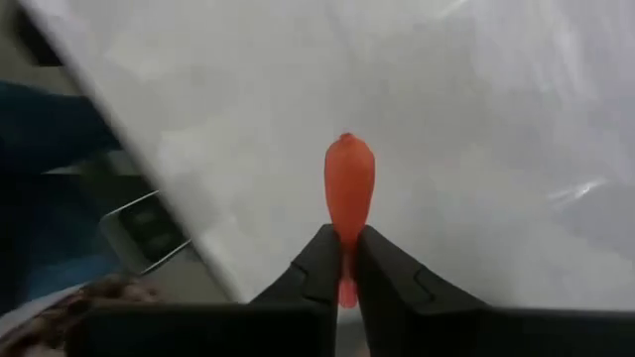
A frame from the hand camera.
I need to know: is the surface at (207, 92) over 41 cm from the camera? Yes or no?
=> No.
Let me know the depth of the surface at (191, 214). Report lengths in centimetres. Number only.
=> 22.5
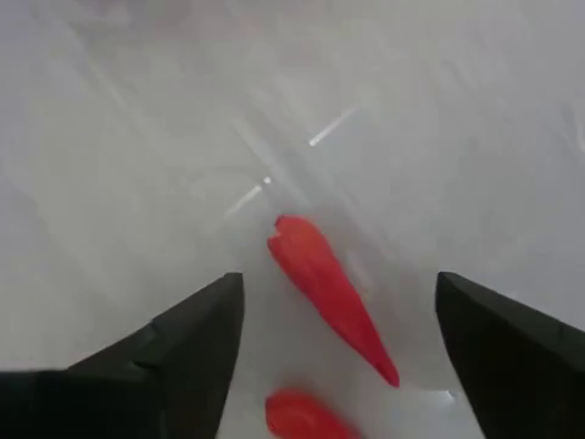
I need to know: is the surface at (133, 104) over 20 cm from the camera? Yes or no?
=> No.
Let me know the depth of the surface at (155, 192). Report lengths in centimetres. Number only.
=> 12.2
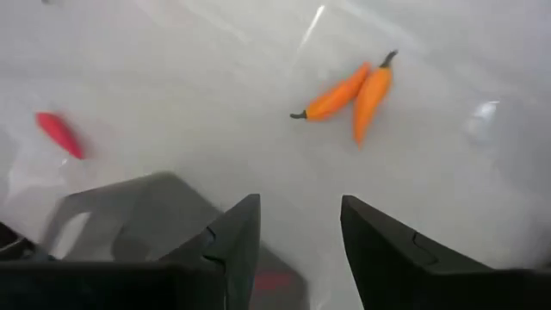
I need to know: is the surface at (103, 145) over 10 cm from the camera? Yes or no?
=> Yes.
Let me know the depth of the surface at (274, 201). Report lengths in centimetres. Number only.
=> 23.3
